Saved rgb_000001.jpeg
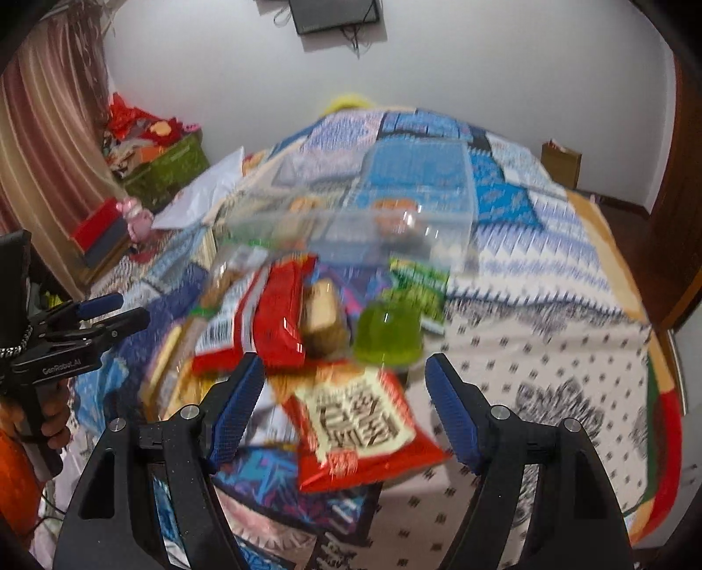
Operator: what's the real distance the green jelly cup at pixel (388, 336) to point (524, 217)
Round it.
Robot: 25 cm or so.
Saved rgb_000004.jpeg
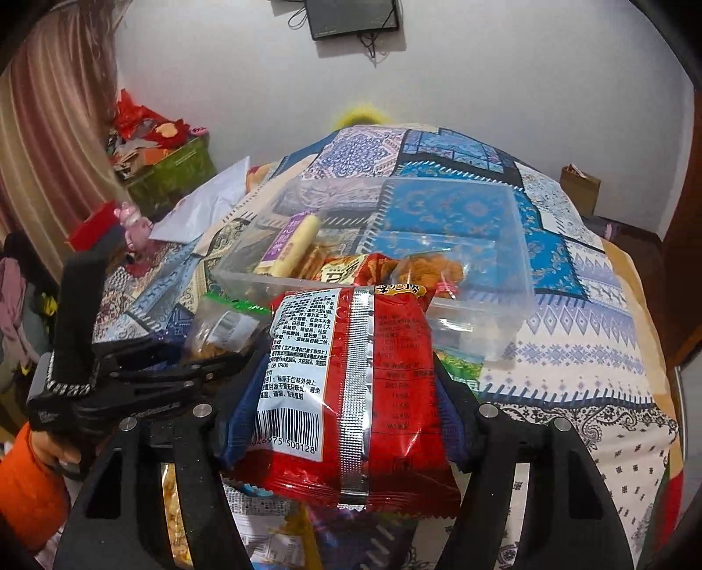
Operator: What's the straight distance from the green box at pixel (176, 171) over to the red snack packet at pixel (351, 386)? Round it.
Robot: Close to 162 cm.
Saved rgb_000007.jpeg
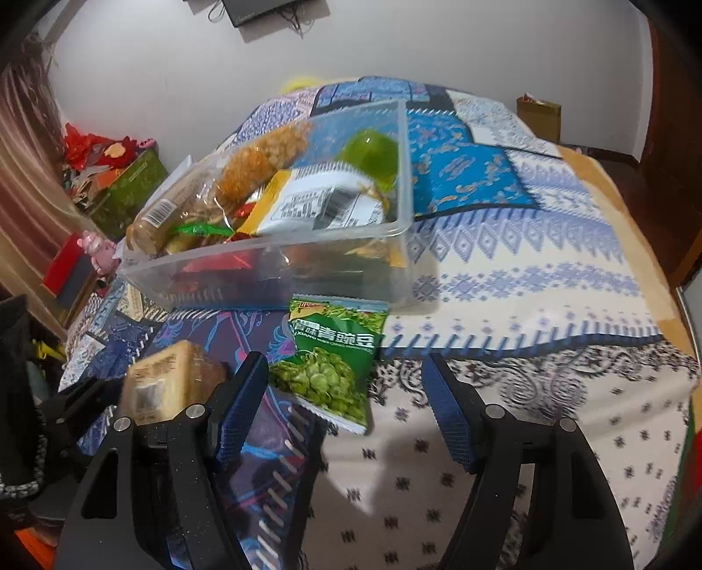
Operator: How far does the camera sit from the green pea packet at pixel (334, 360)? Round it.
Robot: Its depth is about 12 cm.
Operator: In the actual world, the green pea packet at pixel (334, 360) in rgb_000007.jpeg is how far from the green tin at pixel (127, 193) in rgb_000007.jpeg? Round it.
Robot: About 162 cm apart.
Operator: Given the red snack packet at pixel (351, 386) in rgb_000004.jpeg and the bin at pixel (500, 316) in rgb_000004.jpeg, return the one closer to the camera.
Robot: The red snack packet sits closer.
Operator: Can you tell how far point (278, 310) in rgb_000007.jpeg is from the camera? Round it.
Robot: Around 19 cm.
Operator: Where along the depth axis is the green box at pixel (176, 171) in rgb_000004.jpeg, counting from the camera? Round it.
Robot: I'd estimate 121 cm.
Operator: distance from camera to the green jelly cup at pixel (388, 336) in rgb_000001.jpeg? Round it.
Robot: Looks like 17 cm.
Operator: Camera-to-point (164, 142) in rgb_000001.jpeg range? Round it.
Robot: Close to 117 cm.
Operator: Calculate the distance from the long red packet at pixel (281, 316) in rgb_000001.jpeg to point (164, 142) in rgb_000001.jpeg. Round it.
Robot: About 169 cm, straight-line.
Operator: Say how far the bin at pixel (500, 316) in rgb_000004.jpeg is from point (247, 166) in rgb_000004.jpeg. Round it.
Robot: That's roughly 93 cm.
